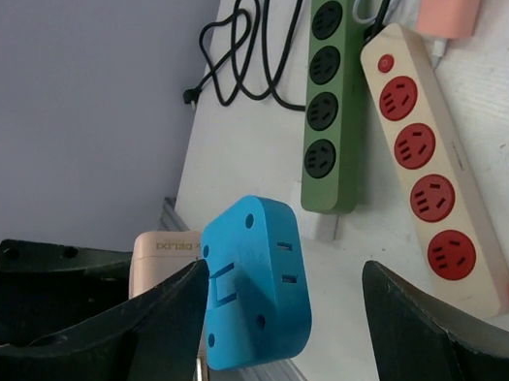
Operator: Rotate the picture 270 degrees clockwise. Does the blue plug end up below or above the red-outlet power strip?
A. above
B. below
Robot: B.
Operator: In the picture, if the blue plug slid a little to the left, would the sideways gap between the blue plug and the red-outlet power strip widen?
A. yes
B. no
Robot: A.
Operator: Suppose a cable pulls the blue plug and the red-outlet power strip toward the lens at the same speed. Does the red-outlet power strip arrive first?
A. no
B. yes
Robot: A.
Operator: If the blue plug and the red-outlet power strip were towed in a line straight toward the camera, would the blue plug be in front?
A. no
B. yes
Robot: B.
